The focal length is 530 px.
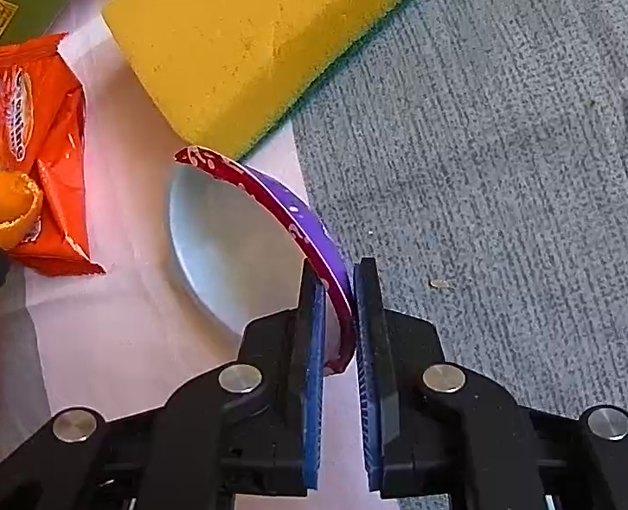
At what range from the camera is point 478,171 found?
5.43 inches

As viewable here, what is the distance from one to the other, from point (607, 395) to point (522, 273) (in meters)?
0.04

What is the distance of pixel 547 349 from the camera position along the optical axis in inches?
5.09

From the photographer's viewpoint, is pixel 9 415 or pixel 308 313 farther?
pixel 9 415

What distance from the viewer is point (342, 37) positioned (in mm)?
139

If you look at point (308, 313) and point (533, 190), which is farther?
point (533, 190)

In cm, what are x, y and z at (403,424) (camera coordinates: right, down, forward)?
(1.3, 2.6, 7.6)

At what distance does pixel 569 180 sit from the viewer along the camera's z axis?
0.424 ft

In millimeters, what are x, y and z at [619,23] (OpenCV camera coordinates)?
(87, -61, 121)

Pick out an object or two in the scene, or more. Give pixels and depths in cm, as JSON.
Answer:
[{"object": "round table", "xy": [605, 106], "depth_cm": 12.4}, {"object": "white bowl", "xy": [225, 236], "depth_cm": 16.2}]

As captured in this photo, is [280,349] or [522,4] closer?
[280,349]

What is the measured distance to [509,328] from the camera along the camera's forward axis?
0.438ft

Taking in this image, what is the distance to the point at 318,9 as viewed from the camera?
4.98 inches

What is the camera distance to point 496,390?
0.08 m

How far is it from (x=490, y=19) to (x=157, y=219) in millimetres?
127

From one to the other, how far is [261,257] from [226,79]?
5.3cm

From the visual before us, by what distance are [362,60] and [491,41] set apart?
0.04m

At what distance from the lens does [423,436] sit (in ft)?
0.24
